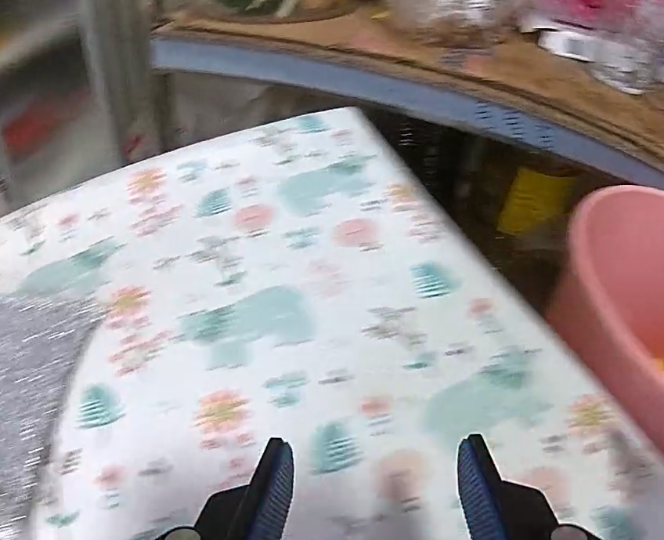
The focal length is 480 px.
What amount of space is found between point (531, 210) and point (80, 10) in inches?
25.94

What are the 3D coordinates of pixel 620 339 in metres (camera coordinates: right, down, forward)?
(0.145, 0.032, 0.210)

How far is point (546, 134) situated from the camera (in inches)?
14.64

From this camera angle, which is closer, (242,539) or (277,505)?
(242,539)

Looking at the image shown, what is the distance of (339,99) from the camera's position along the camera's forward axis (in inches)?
16.96

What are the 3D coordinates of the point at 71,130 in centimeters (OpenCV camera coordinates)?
(-48.2, -26.8, 77.5)

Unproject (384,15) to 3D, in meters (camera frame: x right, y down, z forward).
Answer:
(0.049, -0.272, 0.460)

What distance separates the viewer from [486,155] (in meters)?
0.696

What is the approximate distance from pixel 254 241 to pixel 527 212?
20.35 inches

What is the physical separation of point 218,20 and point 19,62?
528mm

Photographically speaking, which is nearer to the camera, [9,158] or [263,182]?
[263,182]

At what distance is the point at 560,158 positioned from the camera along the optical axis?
0.381 meters

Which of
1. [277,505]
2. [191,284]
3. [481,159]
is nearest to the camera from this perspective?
[277,505]

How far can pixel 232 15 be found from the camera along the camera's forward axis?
424 mm

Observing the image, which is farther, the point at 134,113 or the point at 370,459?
the point at 134,113

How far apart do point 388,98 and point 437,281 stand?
0.226 m

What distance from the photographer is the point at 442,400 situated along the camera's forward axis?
0.661ft

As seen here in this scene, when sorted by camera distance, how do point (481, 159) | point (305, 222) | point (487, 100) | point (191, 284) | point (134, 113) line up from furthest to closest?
point (481, 159), point (134, 113), point (487, 100), point (305, 222), point (191, 284)

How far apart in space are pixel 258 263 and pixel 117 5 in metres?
0.392

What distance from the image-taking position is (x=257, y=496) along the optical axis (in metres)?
0.091

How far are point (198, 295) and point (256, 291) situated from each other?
0.098 feet

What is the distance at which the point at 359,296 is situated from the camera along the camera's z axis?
9.52 inches

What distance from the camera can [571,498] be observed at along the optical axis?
6.51 inches
